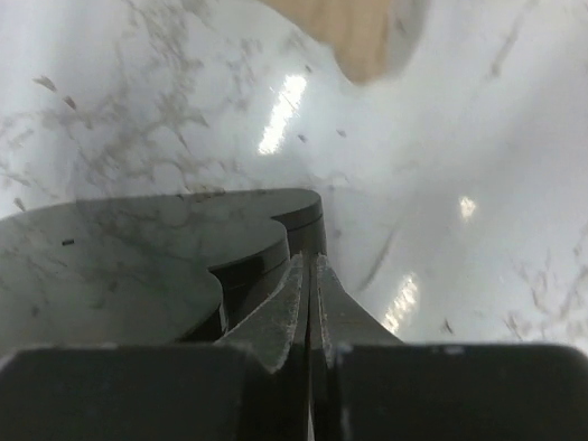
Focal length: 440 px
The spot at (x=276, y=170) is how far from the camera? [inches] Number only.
10.2

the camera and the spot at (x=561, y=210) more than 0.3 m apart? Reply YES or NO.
NO

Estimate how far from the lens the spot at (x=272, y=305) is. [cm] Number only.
10.1

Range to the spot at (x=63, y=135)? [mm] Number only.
294

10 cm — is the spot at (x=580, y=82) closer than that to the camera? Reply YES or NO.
NO

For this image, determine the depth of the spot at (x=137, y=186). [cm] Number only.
28.9

